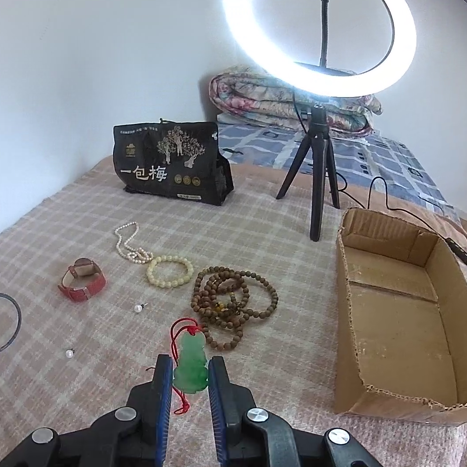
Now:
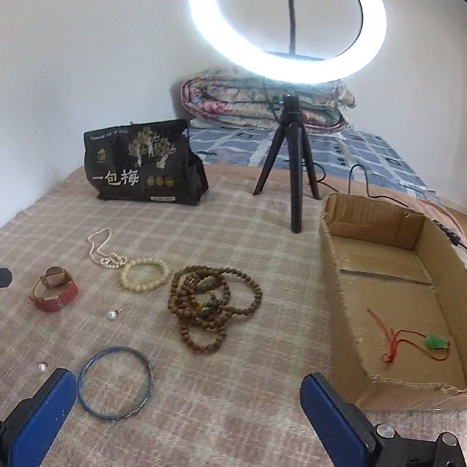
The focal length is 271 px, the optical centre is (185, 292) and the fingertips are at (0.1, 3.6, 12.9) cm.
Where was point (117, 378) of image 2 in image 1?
[140, 368]
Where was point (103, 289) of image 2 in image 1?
[129, 283]
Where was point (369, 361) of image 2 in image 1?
[367, 372]
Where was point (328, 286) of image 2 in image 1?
[339, 297]
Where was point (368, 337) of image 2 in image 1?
[371, 348]
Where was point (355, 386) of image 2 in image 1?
[352, 393]
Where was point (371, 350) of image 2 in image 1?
[371, 361]
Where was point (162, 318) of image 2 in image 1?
[185, 315]
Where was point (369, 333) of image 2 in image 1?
[372, 345]
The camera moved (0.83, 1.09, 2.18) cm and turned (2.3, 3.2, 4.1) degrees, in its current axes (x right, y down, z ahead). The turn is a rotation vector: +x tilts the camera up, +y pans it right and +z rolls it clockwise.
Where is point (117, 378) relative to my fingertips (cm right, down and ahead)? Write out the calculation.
In image 1: (140, 368)
Lens distortion: too large to triangulate
Estimated depth ≈ 22.1 cm
Right of the camera ≈ -5.9 cm
Down from the camera ≈ 7.5 cm
Offset = (right, down, depth) − fingertips = (-5.9, 7.5, 22.1) − (0.1, 3.6, 12.9) = (-6.0, 3.9, 9.2) cm
Is that point where the fingertips would close? no
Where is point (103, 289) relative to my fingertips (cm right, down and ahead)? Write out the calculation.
In image 1: (129, 283)
Lens distortion: too large to triangulate
Estimated depth ≈ 30.9 cm
Right of the camera ≈ -9.7 cm
Down from the camera ≈ -0.3 cm
Offset = (right, down, depth) − fingertips = (-9.7, -0.3, 30.9) − (0.1, 3.6, 12.9) = (-9.8, -3.9, 18.0) cm
Is that point where the fingertips would close? no
